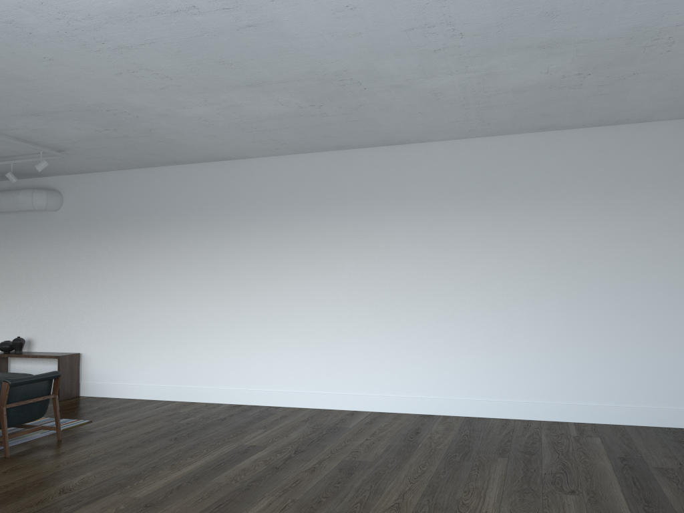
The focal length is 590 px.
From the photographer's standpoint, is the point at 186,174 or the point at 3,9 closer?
the point at 3,9

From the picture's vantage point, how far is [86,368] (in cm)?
850

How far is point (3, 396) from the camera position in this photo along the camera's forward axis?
5.42 m

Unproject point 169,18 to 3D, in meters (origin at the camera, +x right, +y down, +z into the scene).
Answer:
(-1.10, -1.52, 3.79)

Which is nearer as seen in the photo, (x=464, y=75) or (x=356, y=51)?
(x=356, y=51)

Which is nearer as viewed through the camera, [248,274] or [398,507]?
[398,507]

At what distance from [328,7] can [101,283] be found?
620 cm

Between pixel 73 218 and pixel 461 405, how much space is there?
6.09 metres

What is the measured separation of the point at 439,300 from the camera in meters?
6.96

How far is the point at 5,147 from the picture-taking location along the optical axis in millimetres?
7095

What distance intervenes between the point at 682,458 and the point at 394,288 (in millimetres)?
3362

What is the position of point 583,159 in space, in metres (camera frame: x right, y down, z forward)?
(2.67, -1.07, 6.54)

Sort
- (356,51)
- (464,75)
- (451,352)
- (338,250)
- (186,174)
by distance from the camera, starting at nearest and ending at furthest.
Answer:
(356,51) → (464,75) → (451,352) → (338,250) → (186,174)

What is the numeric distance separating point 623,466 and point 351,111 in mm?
3971

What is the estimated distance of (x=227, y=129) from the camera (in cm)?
641

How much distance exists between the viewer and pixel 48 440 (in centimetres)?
596

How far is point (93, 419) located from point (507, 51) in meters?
5.92

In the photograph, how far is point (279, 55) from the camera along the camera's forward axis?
4405mm

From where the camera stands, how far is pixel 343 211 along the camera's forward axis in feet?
24.3

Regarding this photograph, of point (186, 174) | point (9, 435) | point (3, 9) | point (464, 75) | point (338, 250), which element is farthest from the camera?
point (186, 174)

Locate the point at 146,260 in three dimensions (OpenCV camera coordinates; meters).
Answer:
(-2.73, 0.05, 8.27)

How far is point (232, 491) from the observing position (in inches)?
172

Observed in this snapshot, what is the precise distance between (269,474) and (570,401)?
11.5ft
